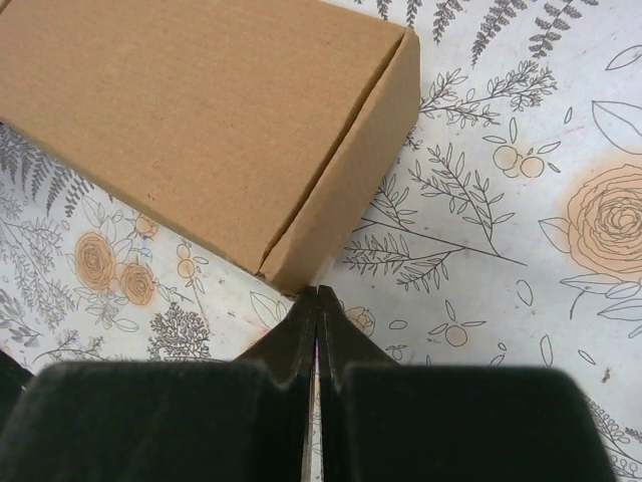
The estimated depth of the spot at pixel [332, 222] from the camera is 0.13 m.
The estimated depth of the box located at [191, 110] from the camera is 0.13 m.
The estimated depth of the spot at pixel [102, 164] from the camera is 0.14 m.
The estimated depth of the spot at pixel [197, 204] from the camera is 0.12 m.
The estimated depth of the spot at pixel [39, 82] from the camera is 0.16 m.
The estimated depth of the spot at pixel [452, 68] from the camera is 0.16 m.
